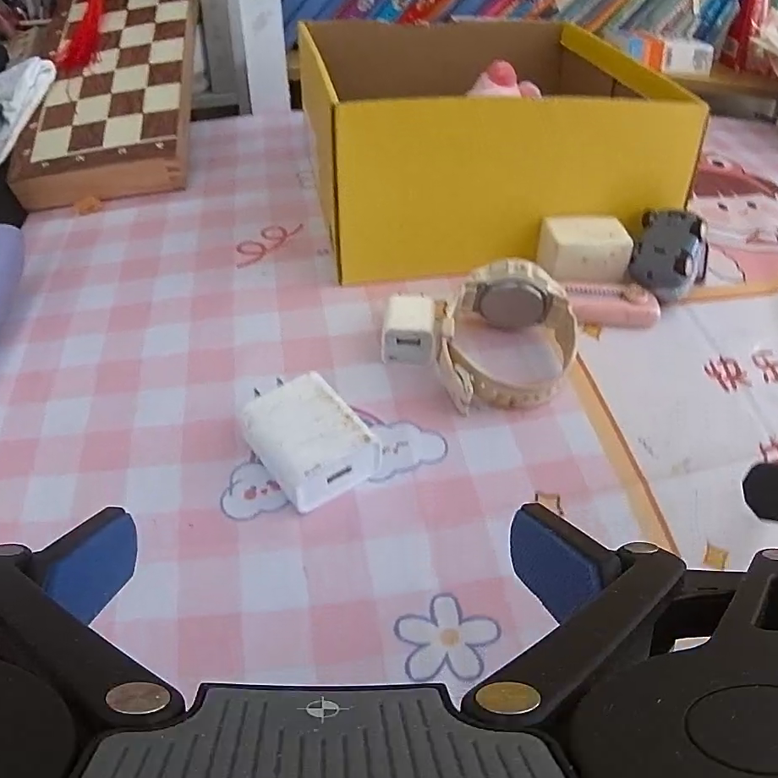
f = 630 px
Out of the cream wristwatch and the larger white charger, the wider one in real life is the cream wristwatch.
versus the chessboard at (110, 126), the larger white charger in camera depth: closer
The direction the chessboard at (110, 126) must move sideways to be horizontally centred in the image is right.
